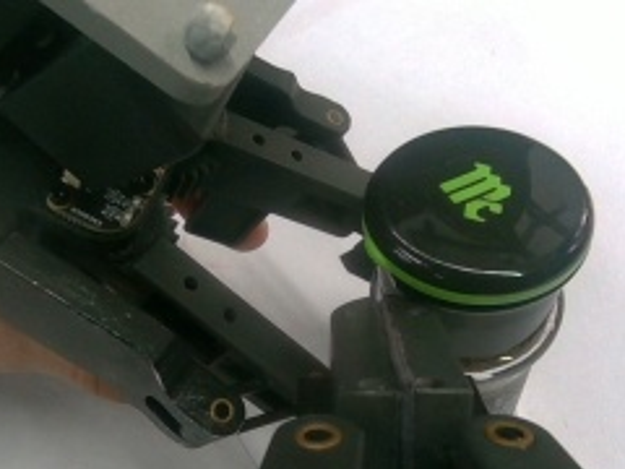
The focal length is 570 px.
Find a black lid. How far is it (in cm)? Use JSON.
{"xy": [480, 204], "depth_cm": 10.1}
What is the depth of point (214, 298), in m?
0.094
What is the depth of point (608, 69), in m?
0.271
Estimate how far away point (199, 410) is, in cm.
8.8
